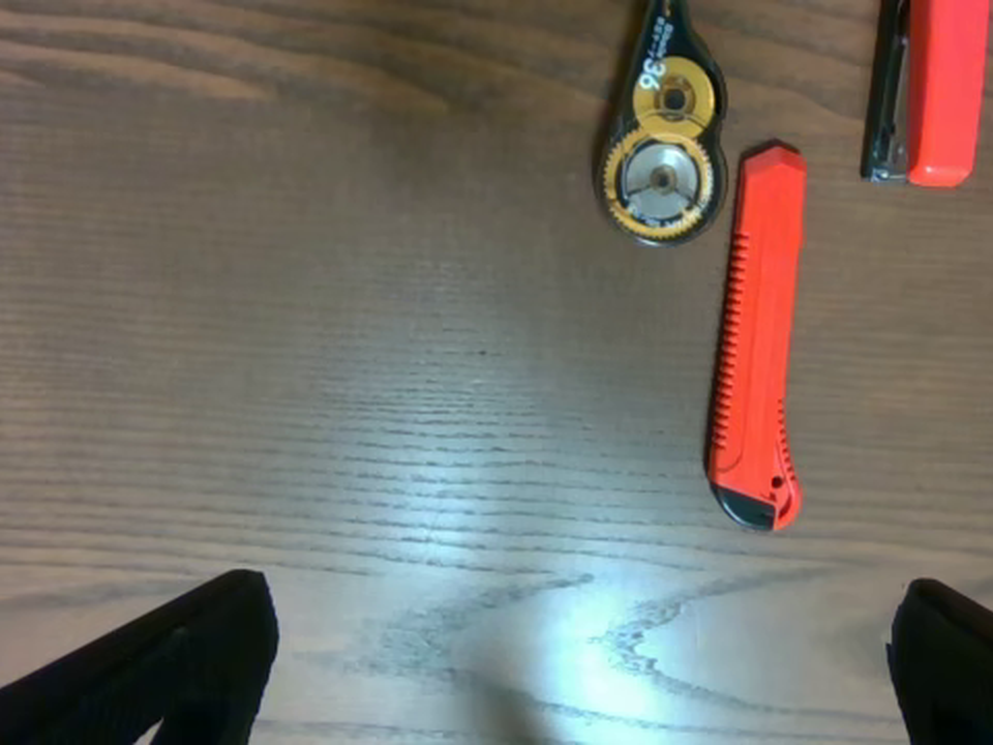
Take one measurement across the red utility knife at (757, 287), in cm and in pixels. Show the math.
Actual size ≈ 14.7 cm
Endpoints: (752, 526), (760, 147)
Size in the image = √((760 − 752)² + (526 − 147)²) = 379 px
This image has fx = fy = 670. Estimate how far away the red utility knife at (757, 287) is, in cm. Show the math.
Depth = focal length × actual size ÷ size in the image = 670 × 14.7 ÷ 379 = 26.0 cm
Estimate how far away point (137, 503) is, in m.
0.257
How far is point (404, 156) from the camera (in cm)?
24.1
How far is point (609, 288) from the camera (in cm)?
26.0
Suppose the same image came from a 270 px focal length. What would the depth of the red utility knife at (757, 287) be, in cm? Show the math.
Depth = focal length × actual size ÷ size in the image = 270 × 14.7 ÷ 379 = 10.5 cm
